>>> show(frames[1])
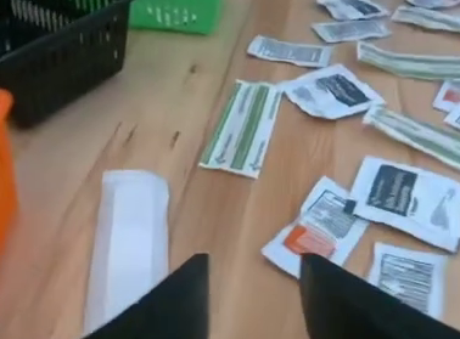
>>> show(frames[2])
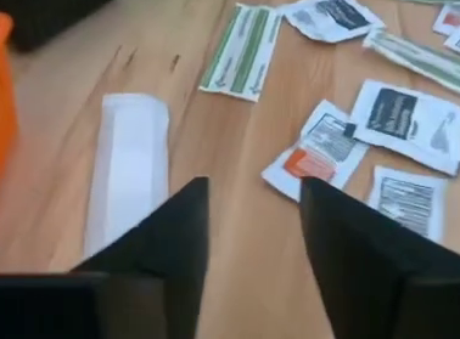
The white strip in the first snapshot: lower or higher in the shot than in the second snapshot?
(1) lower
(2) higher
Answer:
1
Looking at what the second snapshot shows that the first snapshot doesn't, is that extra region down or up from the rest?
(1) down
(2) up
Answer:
1
